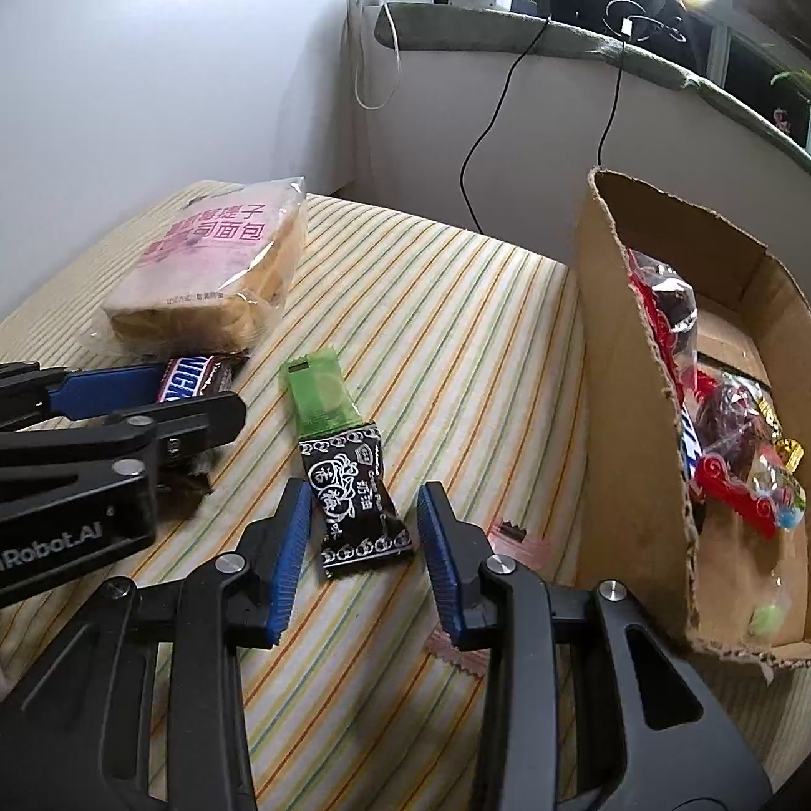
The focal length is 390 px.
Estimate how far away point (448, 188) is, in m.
0.490
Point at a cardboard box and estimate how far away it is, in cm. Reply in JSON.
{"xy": [626, 400], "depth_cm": 9.9}
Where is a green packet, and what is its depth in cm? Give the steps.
Position in the image: (320, 397)
Edge pixels: (292, 401), (345, 386)
Size in pixels = sqrt((345 - 292)**2 + (401 - 386)**2) = 55 px
Physical size ~ 2.2 cm
Distance from the camera = focal length * physical size / size in pixels = 390 * 2.2 / 55 = 15.6 cm
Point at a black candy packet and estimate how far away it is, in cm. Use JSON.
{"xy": [361, 506], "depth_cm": 11.6}
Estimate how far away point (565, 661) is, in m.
0.088
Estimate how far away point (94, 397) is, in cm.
12.6
